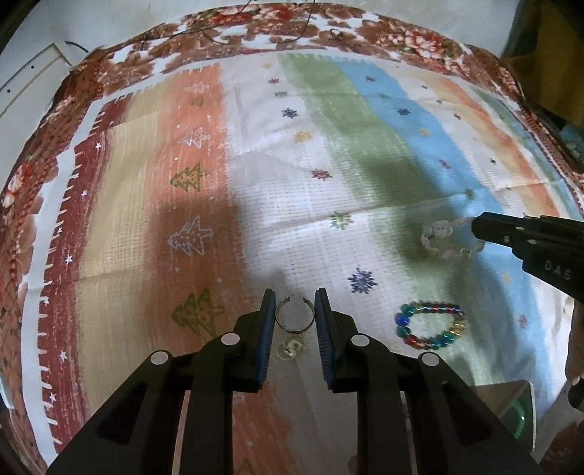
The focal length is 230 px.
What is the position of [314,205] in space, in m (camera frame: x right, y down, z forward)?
(0.021, -0.029, 0.213)

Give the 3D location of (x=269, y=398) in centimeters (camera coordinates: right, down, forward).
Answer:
(-1.6, 11.3, 13.5)

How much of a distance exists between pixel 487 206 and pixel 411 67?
472 millimetres

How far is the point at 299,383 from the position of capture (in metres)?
0.143

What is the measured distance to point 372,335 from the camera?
0.530 feet

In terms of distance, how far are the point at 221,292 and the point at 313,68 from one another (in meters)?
0.419

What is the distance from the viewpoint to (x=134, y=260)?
7.00 inches

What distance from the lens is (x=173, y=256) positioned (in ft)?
0.597

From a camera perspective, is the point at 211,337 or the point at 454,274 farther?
the point at 454,274

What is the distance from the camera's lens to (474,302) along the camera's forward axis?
0.576 ft

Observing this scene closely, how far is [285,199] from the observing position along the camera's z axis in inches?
8.42

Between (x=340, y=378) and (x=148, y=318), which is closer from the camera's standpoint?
(x=340, y=378)

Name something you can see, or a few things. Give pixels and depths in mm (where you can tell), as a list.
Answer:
- multicoloured bead bracelet (429, 324)
- striped cloth (252, 201): 211 mm
- thin open silver ring (294, 316)

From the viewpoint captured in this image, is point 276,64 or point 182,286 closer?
point 182,286

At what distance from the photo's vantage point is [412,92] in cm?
35.6

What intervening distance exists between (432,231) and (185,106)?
1.202ft

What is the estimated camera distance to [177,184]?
0.216 m

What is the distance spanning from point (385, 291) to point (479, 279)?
0.124 m
